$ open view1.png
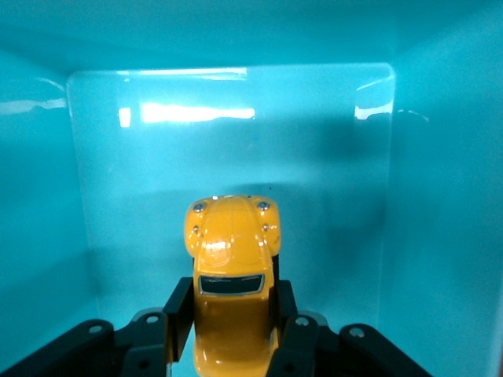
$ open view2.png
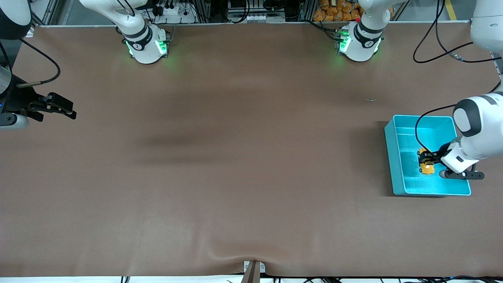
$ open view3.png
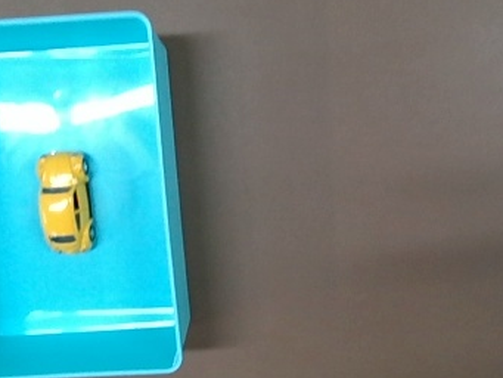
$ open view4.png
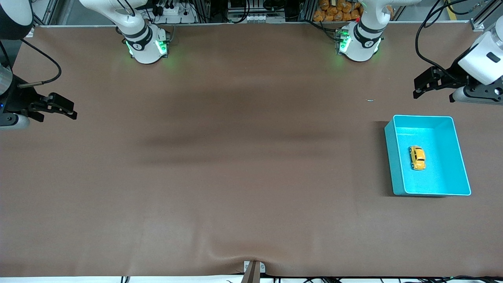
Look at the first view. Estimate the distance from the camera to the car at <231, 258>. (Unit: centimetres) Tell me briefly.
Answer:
Depth: 13.6 cm.
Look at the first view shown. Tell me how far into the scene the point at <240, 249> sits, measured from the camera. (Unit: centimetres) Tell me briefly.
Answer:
About 13.7 cm.
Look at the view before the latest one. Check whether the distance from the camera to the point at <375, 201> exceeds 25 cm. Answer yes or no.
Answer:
Yes
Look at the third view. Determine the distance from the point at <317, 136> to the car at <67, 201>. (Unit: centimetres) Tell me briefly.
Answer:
26.0 cm
